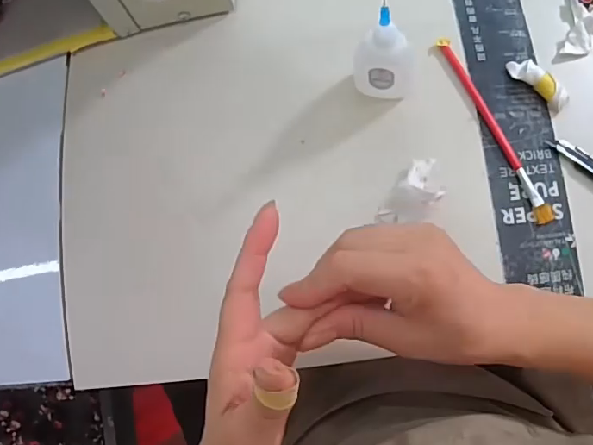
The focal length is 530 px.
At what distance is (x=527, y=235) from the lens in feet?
1.18

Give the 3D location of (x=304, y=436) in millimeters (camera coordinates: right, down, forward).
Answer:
(3, 186, 439)

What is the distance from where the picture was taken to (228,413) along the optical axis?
0.25 metres

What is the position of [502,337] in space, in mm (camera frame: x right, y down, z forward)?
(110, 61, 264)

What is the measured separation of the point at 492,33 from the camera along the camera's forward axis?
0.40m

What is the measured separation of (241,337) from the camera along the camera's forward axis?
253 mm

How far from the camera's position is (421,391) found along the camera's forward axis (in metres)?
0.46

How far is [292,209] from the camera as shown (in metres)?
0.39

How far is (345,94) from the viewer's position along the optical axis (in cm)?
40.3

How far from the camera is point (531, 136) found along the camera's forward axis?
0.37 metres

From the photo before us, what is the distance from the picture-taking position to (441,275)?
0.813 feet
